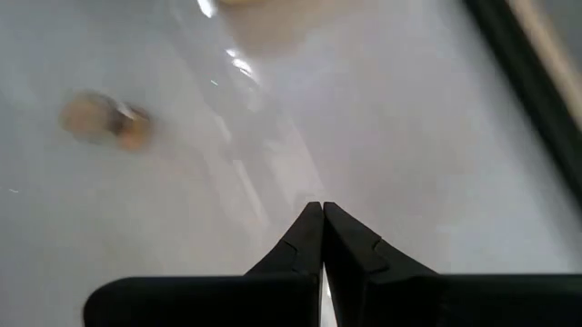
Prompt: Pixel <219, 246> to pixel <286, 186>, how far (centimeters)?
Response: approx 7.9 centimeters

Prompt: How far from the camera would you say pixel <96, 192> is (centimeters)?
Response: Close to 28.3 centimeters.

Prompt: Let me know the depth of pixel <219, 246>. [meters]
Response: It's 0.256 meters away.

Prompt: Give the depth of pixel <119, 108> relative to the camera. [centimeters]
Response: That's 28.5 centimeters.

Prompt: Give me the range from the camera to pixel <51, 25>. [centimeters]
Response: I'd estimate 30.8 centimeters.

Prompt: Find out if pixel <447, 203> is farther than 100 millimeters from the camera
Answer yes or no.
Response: yes

